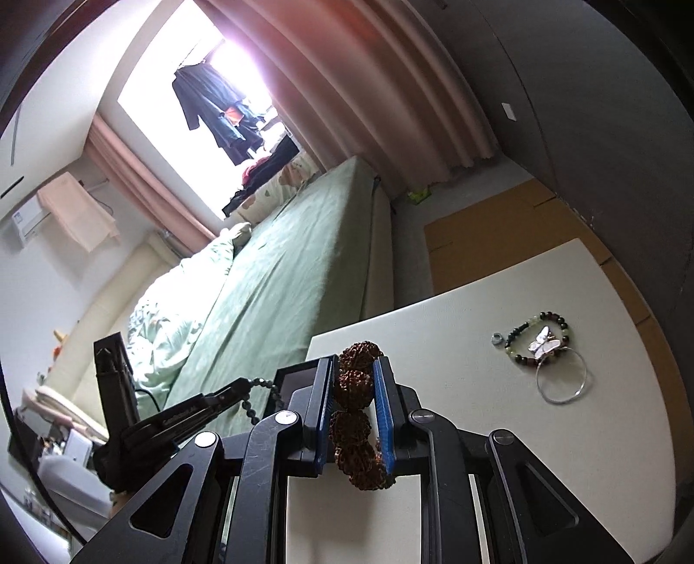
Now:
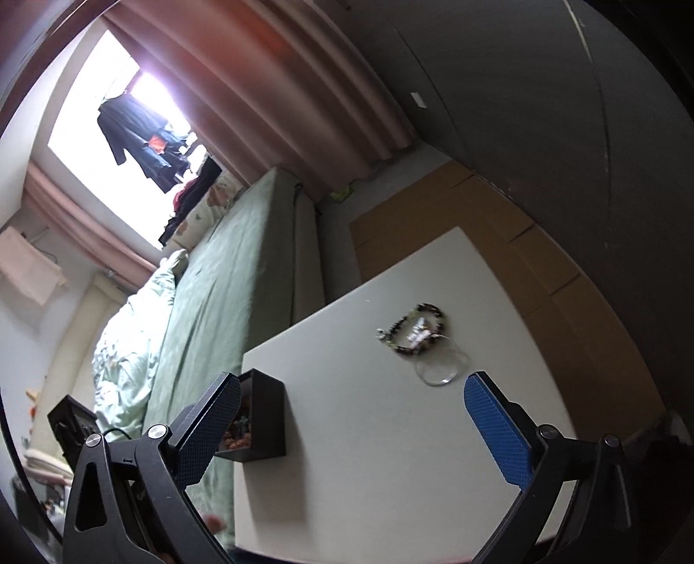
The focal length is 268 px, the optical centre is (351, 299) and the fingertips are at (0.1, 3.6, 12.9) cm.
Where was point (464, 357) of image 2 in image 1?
[589, 376]
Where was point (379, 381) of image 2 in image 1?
[492, 390]
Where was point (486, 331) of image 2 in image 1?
[609, 351]
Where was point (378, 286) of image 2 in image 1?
[487, 287]
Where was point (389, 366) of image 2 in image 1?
[503, 375]
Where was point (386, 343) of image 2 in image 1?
[503, 349]
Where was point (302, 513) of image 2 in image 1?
[363, 538]
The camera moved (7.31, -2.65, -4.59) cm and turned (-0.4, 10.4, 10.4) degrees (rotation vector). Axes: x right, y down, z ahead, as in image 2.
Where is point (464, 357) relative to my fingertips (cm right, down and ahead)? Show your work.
Same point in image 1: (589, 376)
Lens distortion: too large to triangulate
Depth by eye ≈ 23.8 cm
Right of the camera ≈ 10.9 cm
Down from the camera ≈ 5.7 cm
Offset = (right, down, depth) - fingertips = (10.9, 5.7, 23.8) - (0.1, 3.6, 12.9) = (10.8, 2.1, 10.9) cm
If I closed now, would that point be between the fingertips? no
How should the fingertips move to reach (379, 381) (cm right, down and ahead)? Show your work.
Same point in image 1: (492, 390)
Lens distortion: too large to triangulate
Depth by eye ≈ 28.4 cm
Right of the camera ≈ 3.2 cm
Down from the camera ≈ 9.0 cm
Offset = (right, down, depth) - fingertips = (3.2, 9.0, 28.4) - (0.1, 3.6, 12.9) = (3.1, 5.4, 15.5) cm
If I closed now, would that point be between the fingertips? no
